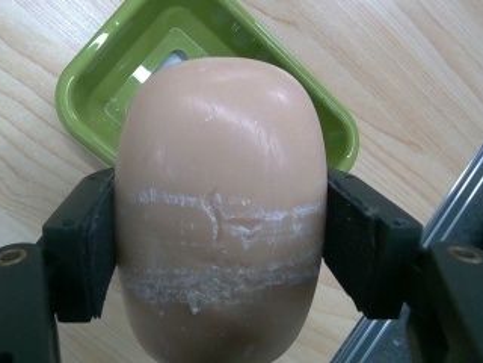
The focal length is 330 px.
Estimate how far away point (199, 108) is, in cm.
7.4
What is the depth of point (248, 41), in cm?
15.7
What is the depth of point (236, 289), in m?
0.076
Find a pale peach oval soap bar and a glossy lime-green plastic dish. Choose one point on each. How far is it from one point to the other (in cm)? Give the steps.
Pale peach oval soap bar: pixel (219, 174), depth ≈ 7.4 cm
Glossy lime-green plastic dish: pixel (157, 31), depth ≈ 16.6 cm
Gap in the image plane ≈ 7.9 cm
Depth gap = 16.6 - 7.4 = 9.2 cm
Total distance = sqrt(gap in the image plane^2 + depth gap^2) = sqrt(7.9^2 + 9.2^2) = 12.1 cm
